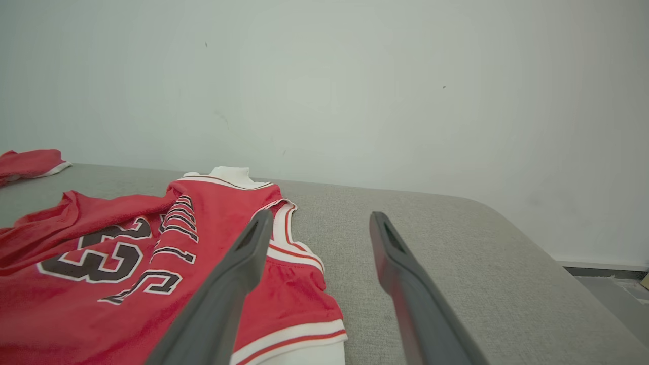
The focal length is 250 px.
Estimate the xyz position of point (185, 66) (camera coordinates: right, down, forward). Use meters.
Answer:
(-0.317, -0.274, 0.574)

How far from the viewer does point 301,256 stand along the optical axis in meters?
0.238

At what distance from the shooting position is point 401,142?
2.058 feet

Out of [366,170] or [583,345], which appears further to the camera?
[366,170]

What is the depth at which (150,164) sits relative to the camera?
681 millimetres

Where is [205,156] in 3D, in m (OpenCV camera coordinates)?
(-0.312, -0.070, 0.667)

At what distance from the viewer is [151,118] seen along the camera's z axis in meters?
0.628

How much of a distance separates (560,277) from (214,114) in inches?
28.09

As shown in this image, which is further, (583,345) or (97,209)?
(97,209)

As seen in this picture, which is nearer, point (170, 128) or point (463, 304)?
point (463, 304)

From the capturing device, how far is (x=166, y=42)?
0.556 metres

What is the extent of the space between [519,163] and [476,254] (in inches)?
18.97

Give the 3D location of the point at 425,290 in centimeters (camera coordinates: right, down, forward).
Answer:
(3.0, 3.1, 7.0)

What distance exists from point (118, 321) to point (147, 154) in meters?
0.623

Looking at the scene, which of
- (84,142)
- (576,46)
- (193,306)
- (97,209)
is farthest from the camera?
(84,142)

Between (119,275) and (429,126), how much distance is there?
633 mm

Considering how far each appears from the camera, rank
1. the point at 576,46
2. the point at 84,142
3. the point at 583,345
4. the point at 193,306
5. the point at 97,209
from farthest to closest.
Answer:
the point at 84,142 → the point at 576,46 → the point at 97,209 → the point at 583,345 → the point at 193,306

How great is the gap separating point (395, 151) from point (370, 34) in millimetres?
276

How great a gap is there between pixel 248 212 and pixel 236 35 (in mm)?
443

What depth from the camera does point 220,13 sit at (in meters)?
0.529

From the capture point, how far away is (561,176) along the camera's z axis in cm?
64.7

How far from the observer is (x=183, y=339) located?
2.14 inches

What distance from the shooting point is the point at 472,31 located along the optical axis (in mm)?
521
